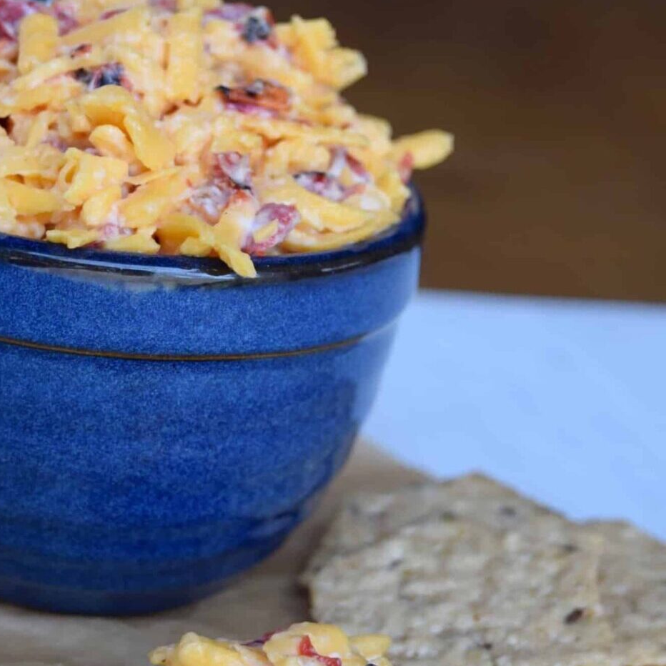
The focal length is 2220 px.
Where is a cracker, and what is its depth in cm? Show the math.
Position in the image: (479, 614)
Opposite edges: (311, 582), (611, 639)
Apparent size = √((611 − 311)² + (639 − 582)²) = 305 px
Physical size ≈ 4.6 cm
Depth = focal length × physical size ÷ apparent size = 2220 × 4.6 ÷ 305 = 33.5 cm
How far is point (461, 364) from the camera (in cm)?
43.7
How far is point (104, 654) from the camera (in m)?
0.320
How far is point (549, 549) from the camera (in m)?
0.353
